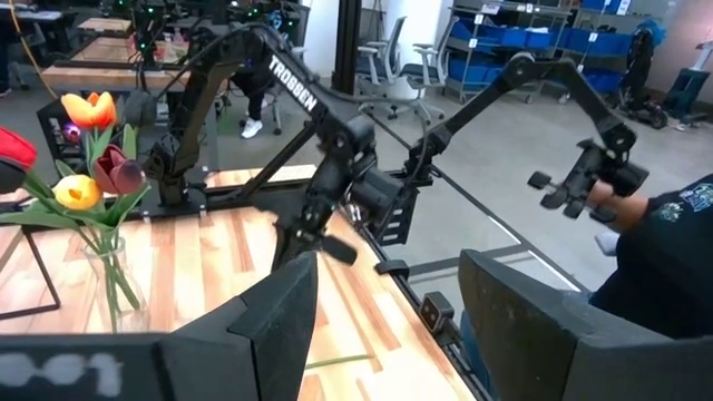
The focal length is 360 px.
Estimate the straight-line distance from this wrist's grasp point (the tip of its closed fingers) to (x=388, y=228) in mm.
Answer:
900

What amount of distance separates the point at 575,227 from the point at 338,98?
2.68 meters

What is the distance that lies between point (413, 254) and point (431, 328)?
5.298 ft

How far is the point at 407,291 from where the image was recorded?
64.0cm

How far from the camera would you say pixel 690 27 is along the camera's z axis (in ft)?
15.74

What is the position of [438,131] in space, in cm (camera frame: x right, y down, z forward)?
(19.8, -17.8, 89.6)

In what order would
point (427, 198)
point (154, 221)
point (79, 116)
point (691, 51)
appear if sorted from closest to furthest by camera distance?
point (79, 116) < point (154, 221) < point (427, 198) < point (691, 51)

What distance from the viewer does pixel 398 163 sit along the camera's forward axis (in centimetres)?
320.4

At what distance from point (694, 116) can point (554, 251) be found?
450.4 centimetres

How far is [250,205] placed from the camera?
2.682 feet

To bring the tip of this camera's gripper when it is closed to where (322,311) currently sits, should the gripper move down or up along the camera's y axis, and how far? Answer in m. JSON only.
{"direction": "down", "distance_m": 0.153}

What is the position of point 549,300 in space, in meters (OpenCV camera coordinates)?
(0.038, 0.019, 0.072)

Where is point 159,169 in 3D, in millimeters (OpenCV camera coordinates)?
(-386, -66, 695)

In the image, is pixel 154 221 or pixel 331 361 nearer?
pixel 331 361

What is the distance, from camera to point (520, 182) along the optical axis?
3.19 m

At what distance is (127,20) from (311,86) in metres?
2.09

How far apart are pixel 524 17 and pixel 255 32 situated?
5534 mm

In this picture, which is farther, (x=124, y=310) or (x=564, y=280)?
(x=564, y=280)

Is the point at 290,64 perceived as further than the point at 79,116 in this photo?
Yes

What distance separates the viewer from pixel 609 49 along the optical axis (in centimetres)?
536.1

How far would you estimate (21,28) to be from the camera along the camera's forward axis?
299.0cm

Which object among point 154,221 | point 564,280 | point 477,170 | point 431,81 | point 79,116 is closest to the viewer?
point 79,116

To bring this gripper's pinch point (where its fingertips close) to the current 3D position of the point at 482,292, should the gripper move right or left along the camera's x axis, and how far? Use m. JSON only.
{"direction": "right", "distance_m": 0.021}

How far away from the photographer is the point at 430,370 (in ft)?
1.66

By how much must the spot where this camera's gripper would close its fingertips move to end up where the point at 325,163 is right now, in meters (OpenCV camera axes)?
(-0.058, -0.079, 0.420)

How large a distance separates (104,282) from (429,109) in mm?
4280

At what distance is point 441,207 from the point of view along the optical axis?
2.67 meters
